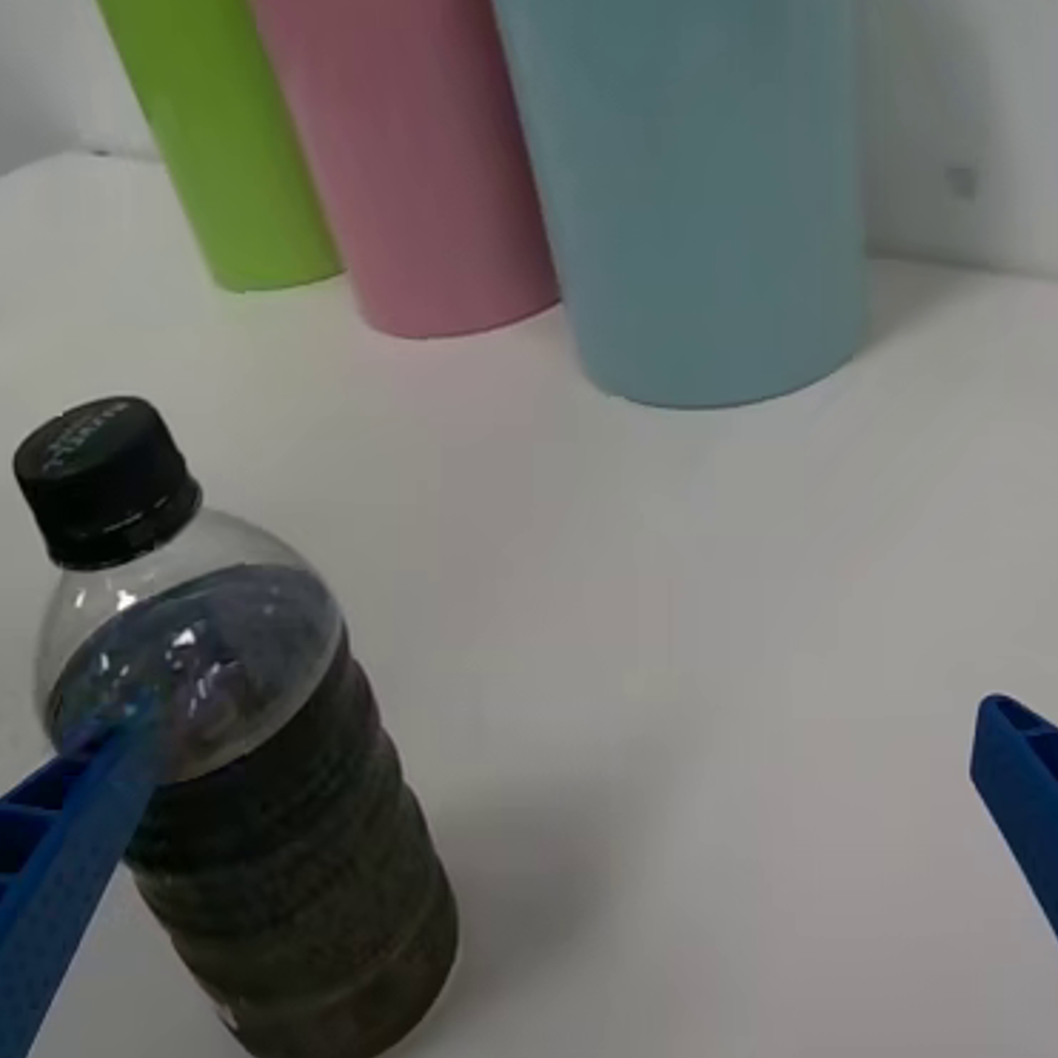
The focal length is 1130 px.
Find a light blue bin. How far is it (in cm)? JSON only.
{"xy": [685, 69], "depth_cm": 43.3}
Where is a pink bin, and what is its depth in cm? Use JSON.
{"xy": [380, 32], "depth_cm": 53.7}
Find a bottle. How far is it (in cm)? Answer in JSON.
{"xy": [280, 836], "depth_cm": 24.3}
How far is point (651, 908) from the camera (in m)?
0.314
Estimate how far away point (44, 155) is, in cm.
116.7
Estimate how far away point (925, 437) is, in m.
0.473
